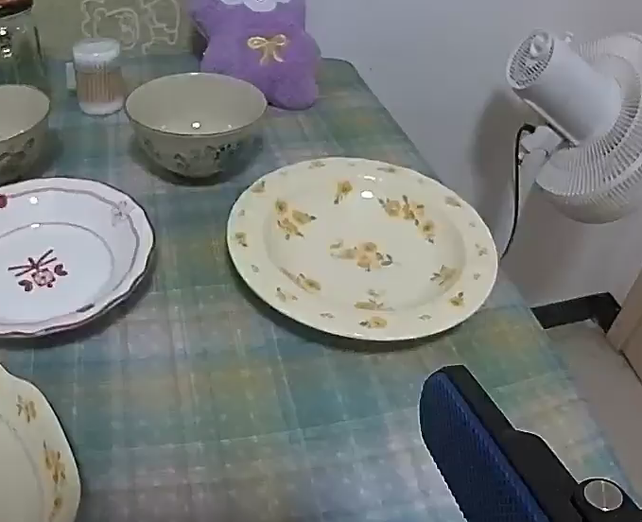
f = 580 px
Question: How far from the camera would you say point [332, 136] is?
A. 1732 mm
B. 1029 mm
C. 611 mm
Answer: C.

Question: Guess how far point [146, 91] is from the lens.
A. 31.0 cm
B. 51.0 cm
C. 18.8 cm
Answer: B.

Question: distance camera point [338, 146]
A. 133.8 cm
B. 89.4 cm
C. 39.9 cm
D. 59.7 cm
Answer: D.

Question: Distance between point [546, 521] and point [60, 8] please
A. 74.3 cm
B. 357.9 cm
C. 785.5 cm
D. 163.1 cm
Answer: A.

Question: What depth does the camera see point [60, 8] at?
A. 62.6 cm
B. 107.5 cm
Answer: A.

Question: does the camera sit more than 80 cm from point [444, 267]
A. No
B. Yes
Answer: A.

